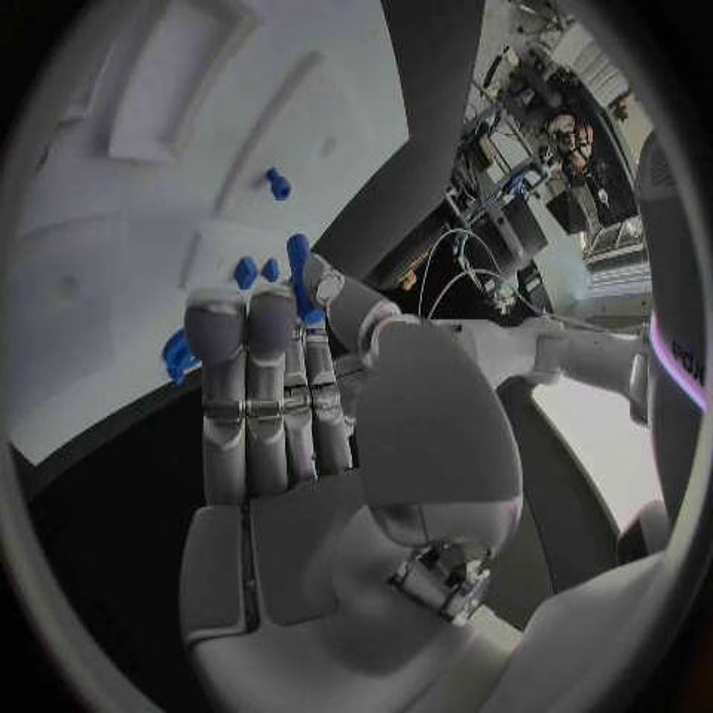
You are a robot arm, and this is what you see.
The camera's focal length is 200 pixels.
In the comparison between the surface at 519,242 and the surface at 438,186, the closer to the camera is the surface at 438,186.
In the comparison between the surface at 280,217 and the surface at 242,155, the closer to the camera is the surface at 242,155.
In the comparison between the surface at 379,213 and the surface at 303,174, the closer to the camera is the surface at 303,174.
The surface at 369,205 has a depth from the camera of 28.1 centimetres.
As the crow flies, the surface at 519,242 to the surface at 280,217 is 136.0 centimetres.
